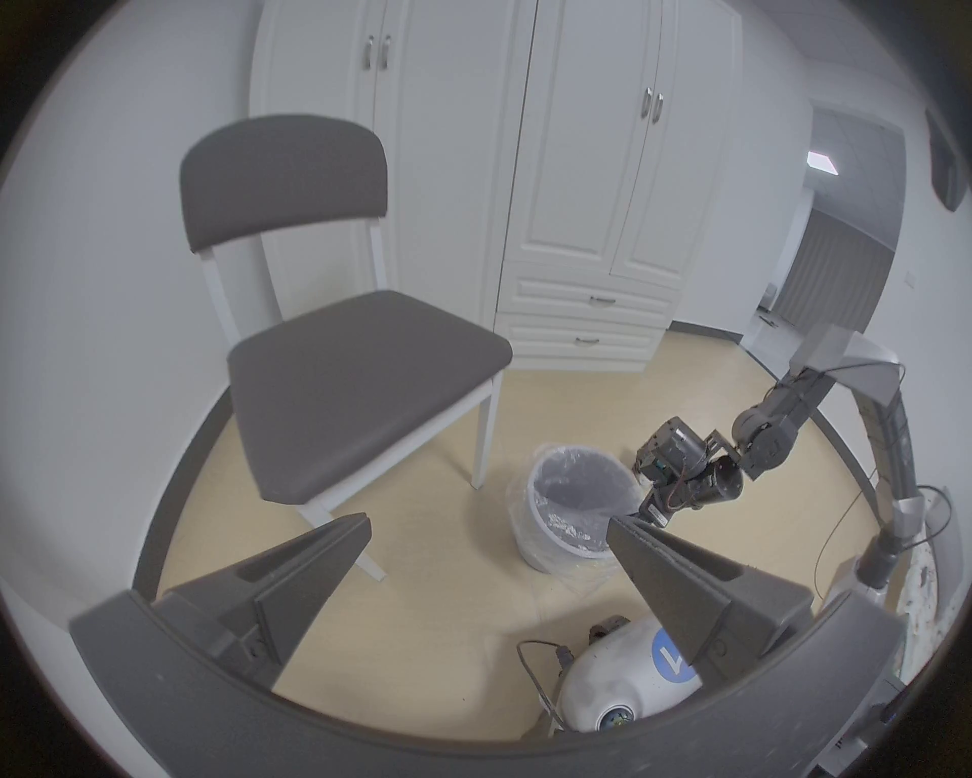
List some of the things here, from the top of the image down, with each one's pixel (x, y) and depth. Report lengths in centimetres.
gray chair: [326, 400], 27.6 cm
white trash can: [568, 456], 50.7 cm

